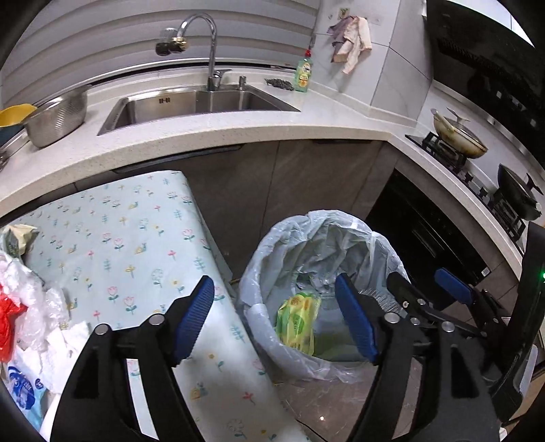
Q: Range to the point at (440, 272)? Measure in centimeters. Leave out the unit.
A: 17.1
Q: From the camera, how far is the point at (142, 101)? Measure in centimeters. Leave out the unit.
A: 60.2
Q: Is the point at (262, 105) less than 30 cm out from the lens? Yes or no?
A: No
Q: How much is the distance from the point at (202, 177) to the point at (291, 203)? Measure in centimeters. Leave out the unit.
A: 34.6
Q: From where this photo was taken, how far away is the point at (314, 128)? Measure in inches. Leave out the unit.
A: 20.2
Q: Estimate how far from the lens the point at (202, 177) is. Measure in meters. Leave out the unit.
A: 0.472
